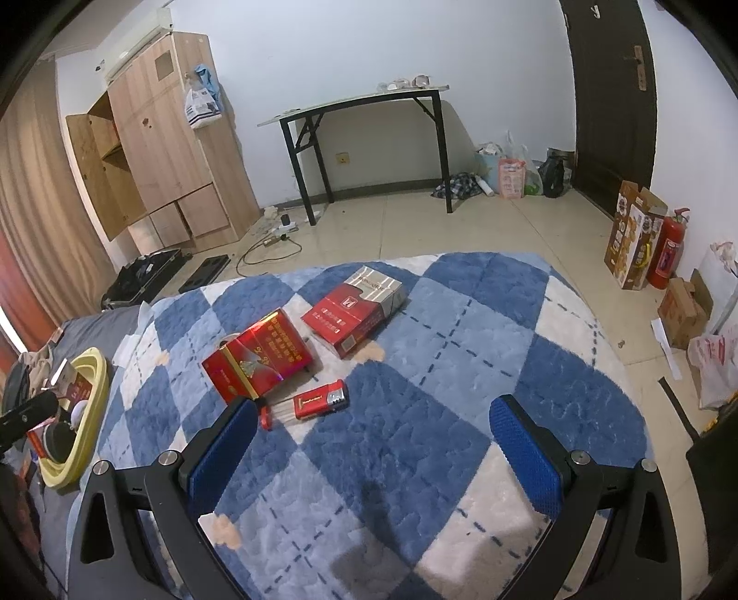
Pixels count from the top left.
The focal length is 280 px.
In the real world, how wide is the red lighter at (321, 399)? 2.2 cm
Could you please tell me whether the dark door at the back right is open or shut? The dark door is shut.
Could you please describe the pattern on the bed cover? It has a diamond check pattern in blues and white, with dashed lines crossing it.
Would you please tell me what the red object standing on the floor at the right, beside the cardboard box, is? A fire extinguisher.
